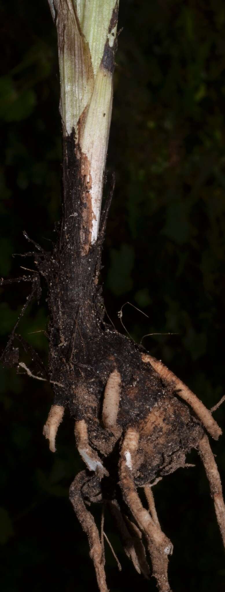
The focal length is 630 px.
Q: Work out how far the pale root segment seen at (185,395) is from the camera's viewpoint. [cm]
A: 17 centimetres.
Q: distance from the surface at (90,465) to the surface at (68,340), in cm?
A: 3 centimetres.
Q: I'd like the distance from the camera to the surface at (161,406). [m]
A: 0.17 metres.
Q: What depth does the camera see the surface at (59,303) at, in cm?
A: 17 centimetres.
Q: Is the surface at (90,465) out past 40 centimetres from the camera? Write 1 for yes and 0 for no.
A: 0
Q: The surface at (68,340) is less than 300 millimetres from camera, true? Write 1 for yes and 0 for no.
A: 1
